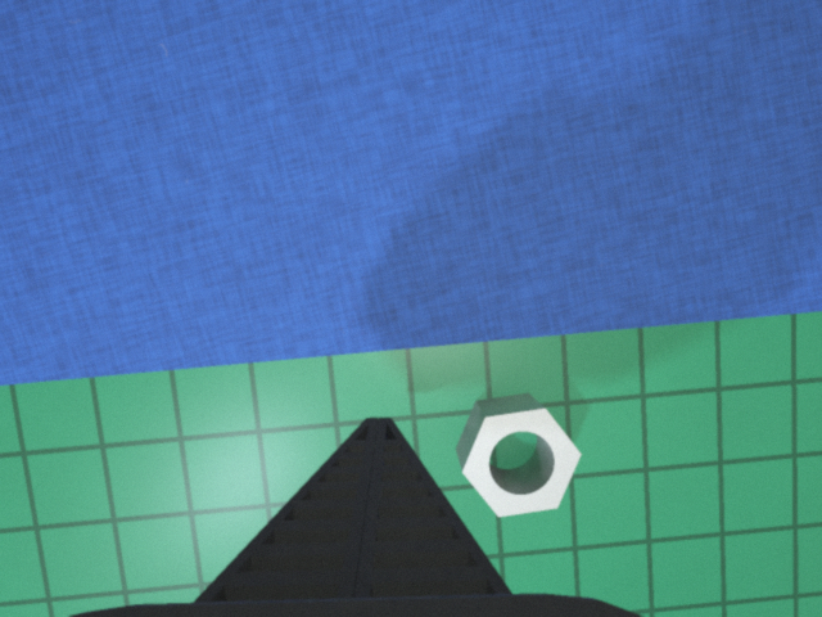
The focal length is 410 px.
How far ahead along the tool axis is the nut from the TCP? Give it in centimetres. Answer: It's 1.3 cm.
Is the nut leftward or rightward of the gripper? Answer: I'd say right.
Left or right of the claw is the spot at (317, 136)? Answer: Pretty sure it's left.
For the next grasp on the spot at (559, 17), shift left or shift right? Answer: Should be right.
Where's the spot at (49, 50) relative to the claw, left or right? Answer: My answer: left.
What's the distance to the spot at (49, 50) from the camera position? Give it in centimetres. Answer: I'd estimate 15.5 cm.
